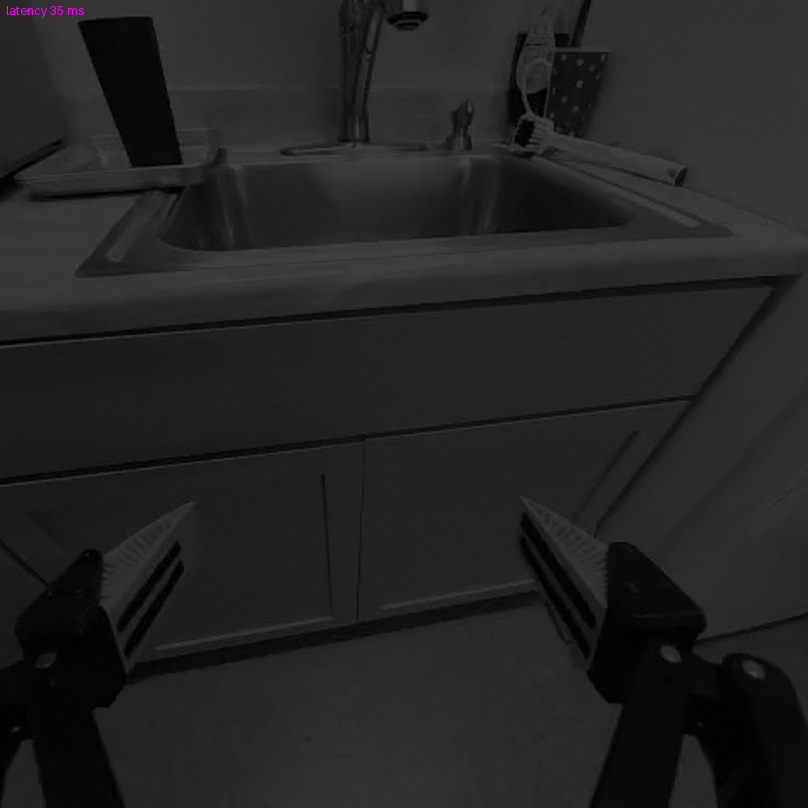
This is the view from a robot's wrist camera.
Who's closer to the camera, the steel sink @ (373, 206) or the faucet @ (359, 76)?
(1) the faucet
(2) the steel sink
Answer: 1
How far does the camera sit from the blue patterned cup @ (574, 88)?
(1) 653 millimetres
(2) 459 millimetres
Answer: 1
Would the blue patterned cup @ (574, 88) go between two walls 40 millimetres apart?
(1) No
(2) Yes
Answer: 1
